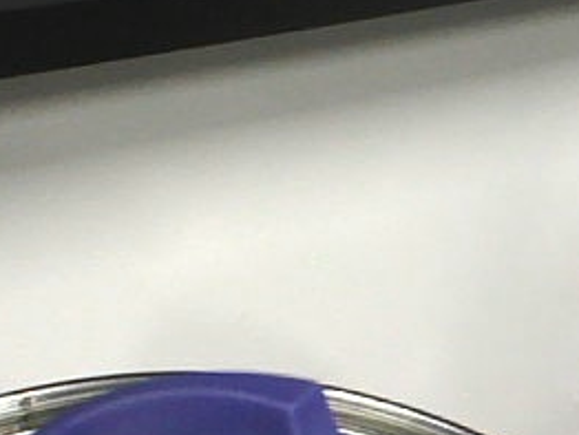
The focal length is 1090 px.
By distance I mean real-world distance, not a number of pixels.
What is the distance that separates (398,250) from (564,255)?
0.276 ft

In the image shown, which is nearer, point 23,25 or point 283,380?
point 283,380

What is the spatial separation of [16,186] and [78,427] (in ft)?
0.67

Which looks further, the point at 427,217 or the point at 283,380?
the point at 427,217

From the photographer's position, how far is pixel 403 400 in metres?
0.42

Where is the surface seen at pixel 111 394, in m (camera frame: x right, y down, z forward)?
(-0.022, 0.021, 0.130)

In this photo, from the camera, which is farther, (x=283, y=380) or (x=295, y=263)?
(x=295, y=263)

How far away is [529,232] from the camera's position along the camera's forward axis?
16.96 inches

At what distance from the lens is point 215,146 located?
0.35 metres

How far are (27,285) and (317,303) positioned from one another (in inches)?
4.24

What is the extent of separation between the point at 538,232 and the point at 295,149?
0.12 m

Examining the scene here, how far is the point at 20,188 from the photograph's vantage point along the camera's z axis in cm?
32.0

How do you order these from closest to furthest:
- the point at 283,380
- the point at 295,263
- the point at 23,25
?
the point at 283,380, the point at 23,25, the point at 295,263

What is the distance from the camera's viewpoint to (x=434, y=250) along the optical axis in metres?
0.41

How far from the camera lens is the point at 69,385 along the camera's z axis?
0.619 ft

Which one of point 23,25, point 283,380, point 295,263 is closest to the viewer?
point 283,380

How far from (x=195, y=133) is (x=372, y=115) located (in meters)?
0.07

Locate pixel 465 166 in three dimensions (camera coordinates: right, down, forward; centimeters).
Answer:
(6.5, -1.9, 40.5)

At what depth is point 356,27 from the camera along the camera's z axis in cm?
36.2

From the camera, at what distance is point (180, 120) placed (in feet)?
1.12

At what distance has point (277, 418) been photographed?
0.13 m

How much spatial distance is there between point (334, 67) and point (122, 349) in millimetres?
116

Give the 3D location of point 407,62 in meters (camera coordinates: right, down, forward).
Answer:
(0.040, -0.053, 0.377)
